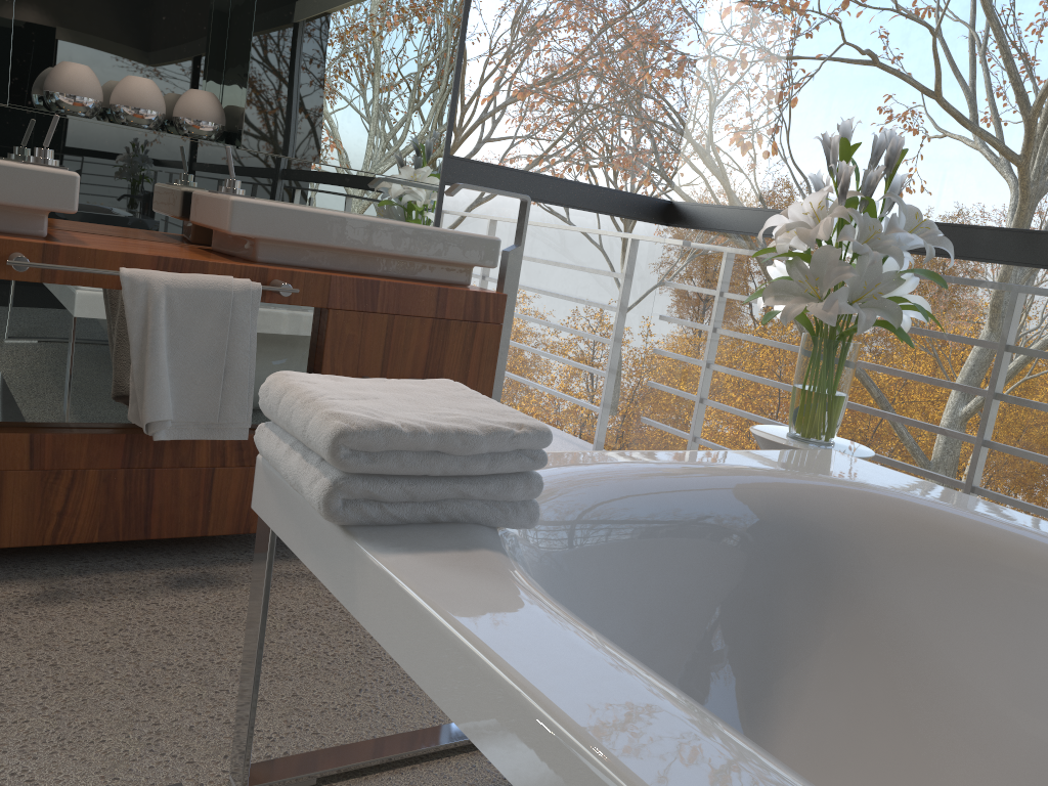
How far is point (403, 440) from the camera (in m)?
1.16
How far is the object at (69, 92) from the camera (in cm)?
229.7
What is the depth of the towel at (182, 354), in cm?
196.6
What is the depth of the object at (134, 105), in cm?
238.4
